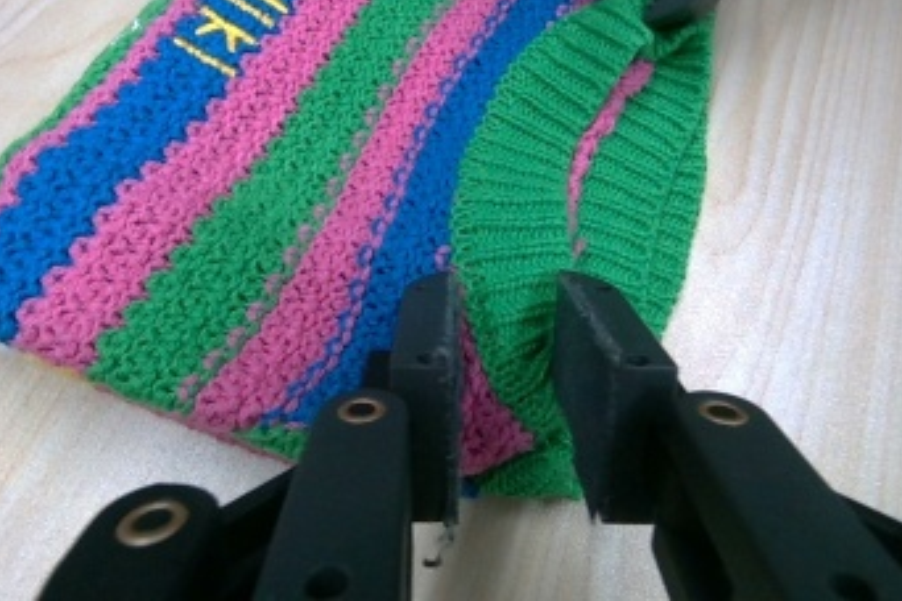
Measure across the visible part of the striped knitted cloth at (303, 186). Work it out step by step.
Real size ≈ 12.4 cm
Edges: (21, 139), (686, 251)
Apparent size = √((686 - 21)² + (251 - 139)²) = 674 px
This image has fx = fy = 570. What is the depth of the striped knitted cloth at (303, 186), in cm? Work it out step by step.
Distance = focal length × real size / apparent size = 570 × 12.4 / 674 = 10.5 cm
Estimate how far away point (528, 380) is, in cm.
9.6
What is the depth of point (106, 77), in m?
0.100
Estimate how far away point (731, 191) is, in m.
0.139
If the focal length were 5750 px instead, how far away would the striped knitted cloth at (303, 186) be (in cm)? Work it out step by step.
Distance = focal length × real size / apparent size = 5750 × 12.4 / 674 = 105.8 cm
